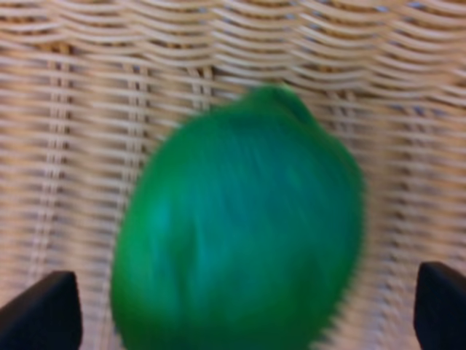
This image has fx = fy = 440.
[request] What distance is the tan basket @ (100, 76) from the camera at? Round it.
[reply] The tan basket @ (100, 76) sits 16cm from the camera.
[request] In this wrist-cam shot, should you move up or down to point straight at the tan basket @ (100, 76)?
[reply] The gripper, to aim squarely at the tan basket @ (100, 76), must move in the image up.
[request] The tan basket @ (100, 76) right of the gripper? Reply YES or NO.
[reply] NO.
